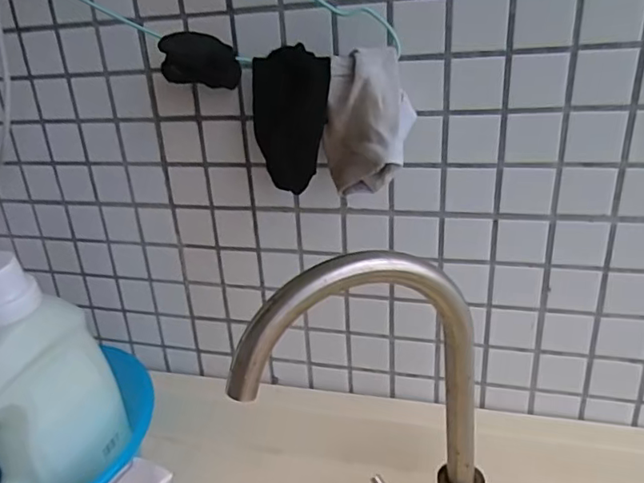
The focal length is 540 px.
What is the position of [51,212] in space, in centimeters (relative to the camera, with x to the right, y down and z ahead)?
(-33.7, -3.6, 66.1)

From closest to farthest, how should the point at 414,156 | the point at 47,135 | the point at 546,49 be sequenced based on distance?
the point at 546,49 < the point at 414,156 < the point at 47,135

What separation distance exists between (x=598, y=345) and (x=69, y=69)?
62.4 cm

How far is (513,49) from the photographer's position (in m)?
0.473

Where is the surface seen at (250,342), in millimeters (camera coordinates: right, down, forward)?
(-49, 69, 368)

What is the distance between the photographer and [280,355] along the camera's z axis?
668mm

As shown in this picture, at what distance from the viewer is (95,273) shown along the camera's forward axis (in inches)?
27.10

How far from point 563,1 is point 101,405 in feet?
1.877

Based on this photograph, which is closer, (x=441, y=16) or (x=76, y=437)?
(x=441, y=16)

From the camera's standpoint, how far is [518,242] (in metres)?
0.544

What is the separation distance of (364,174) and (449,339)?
159 millimetres

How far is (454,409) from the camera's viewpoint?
18.20 inches

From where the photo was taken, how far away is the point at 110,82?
22.50 inches

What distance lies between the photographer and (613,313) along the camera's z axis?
1.801 feet

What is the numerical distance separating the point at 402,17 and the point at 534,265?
269 mm

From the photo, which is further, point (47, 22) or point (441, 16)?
point (47, 22)

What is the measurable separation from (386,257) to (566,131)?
0.752 ft

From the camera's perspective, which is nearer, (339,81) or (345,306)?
(339,81)

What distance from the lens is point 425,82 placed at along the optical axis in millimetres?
501

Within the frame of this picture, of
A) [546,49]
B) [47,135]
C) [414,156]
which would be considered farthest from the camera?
[47,135]

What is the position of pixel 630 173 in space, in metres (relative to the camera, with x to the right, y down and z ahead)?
(0.269, -0.060, 0.494)

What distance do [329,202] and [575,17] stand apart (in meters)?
0.268

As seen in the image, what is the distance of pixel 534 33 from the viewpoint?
1.521 feet
